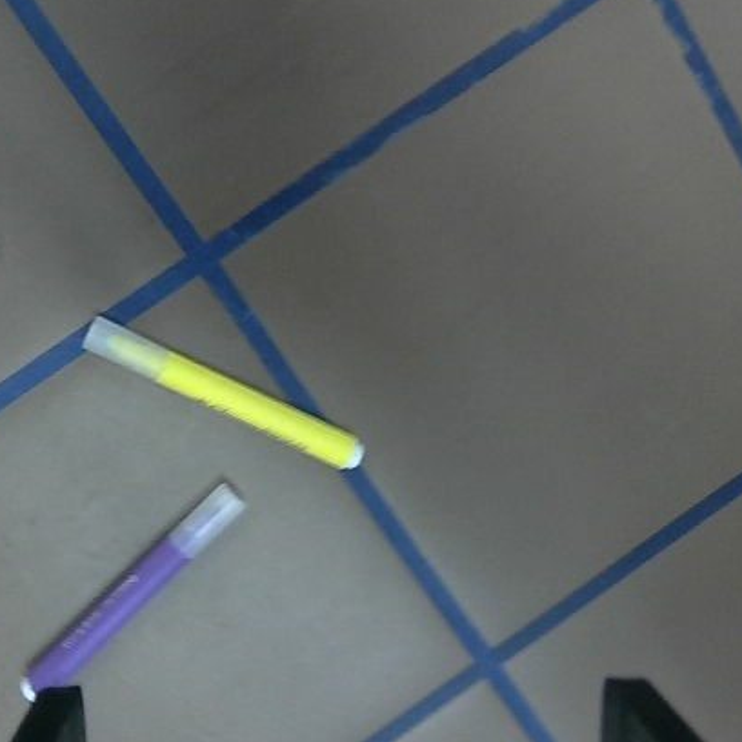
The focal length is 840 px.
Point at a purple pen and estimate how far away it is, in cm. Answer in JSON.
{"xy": [131, 597], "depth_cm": 37.9}
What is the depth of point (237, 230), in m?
0.37
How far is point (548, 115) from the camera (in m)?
0.38
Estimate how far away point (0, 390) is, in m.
0.36
